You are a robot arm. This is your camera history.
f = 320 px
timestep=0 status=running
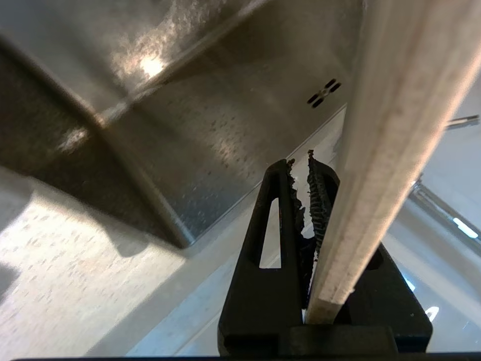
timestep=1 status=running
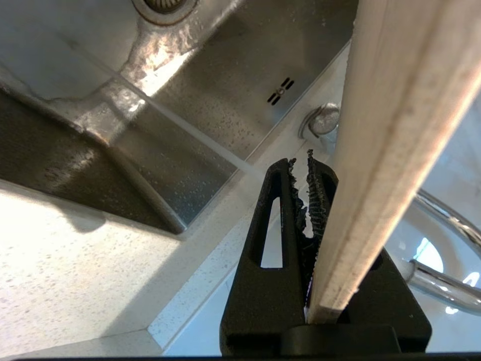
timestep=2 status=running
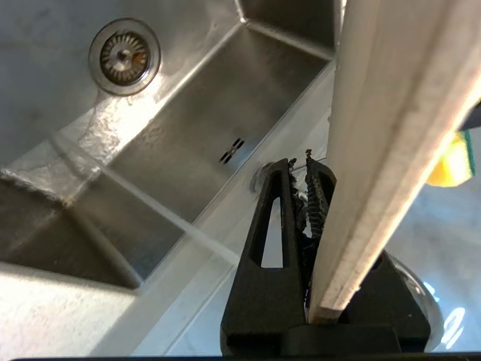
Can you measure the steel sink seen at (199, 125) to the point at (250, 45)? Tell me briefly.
~19.1 cm
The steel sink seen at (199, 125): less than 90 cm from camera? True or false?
true
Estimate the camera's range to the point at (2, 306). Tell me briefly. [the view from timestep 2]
The depth is 30.4 cm.
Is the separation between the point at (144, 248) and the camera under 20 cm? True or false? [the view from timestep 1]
false
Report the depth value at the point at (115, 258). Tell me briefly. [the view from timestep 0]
I'd say 23.9 cm.
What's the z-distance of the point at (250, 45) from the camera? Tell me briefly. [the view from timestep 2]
The depth is 62.0 cm.
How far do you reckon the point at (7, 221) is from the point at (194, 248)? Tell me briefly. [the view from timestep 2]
Approximately 23.7 cm.
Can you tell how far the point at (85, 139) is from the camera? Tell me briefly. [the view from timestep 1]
49.9 cm, roughly.
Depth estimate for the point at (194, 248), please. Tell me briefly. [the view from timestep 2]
51.6 cm from the camera.
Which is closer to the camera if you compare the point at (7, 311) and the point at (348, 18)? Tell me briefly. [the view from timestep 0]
Pretty sure it's the point at (7, 311).
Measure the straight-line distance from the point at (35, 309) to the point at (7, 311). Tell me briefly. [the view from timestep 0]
Best guess: 1.8 cm.
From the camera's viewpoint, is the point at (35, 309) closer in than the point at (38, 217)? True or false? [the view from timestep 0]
false
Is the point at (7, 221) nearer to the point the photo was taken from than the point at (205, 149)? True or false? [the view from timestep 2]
true
